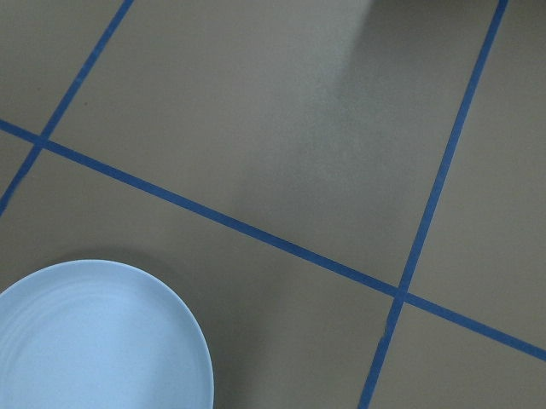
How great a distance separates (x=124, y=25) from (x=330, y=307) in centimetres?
38.1

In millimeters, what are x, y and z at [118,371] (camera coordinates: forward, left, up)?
(365, 144, -157)

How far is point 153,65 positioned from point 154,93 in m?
0.034

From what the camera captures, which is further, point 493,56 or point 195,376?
point 493,56

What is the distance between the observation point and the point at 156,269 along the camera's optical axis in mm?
389

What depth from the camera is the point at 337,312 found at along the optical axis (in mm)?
387

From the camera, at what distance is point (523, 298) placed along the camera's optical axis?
0.399 meters

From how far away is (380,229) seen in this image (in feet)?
1.336

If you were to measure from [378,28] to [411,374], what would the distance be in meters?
0.377

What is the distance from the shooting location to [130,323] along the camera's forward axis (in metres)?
0.374

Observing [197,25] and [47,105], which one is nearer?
[47,105]

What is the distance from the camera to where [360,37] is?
456mm

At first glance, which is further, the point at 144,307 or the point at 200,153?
the point at 200,153

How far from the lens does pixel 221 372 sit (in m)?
0.372

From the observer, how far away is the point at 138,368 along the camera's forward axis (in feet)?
1.202

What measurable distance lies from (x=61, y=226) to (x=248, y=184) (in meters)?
0.191

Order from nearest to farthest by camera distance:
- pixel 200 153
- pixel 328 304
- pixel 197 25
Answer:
pixel 328 304
pixel 200 153
pixel 197 25

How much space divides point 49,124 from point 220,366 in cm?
30.5

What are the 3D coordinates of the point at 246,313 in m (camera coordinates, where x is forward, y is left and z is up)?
(0.384, 0.026, -0.107)

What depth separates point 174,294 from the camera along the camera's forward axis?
36.4 cm

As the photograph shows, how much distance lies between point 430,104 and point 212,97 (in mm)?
243

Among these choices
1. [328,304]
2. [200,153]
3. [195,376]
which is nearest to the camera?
[195,376]

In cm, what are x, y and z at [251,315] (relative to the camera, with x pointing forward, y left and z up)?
(38.4, 2.2, -11.0)
